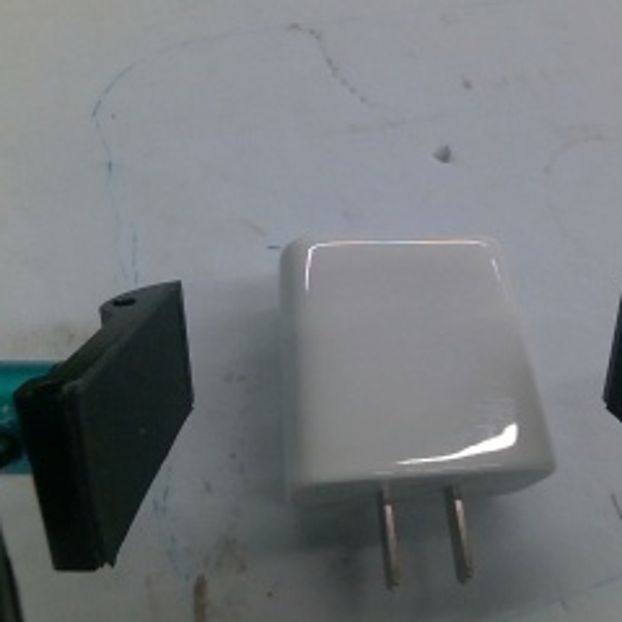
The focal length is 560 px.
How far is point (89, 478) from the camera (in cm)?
6.8
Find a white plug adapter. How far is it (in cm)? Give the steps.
Location: (413, 405)
Edge pixels: (285, 415), (541, 407)
Size in the image = √((541 − 285)² + (415 − 407)²) = 256 px
Actual size ≈ 4.6 cm
Distance = focal length × actual size / size in the image = 560 × 4.6 / 256 = 10.1 cm
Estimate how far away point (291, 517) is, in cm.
11.1
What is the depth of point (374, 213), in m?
0.150
